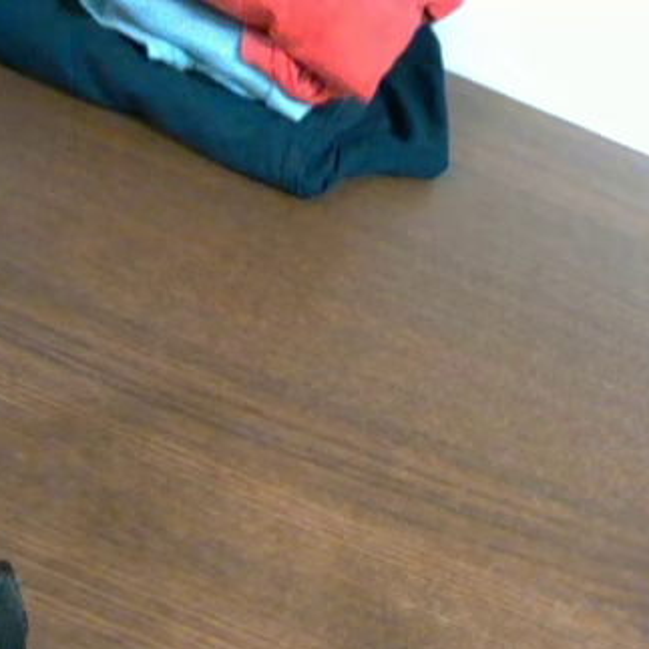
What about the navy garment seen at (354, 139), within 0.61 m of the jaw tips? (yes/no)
yes
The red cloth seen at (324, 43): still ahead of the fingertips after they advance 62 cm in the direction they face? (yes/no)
no
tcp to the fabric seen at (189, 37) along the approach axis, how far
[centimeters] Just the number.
28.3
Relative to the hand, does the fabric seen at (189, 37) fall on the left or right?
left
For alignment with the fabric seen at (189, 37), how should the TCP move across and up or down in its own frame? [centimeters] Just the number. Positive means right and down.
[-7.6, -7.6]
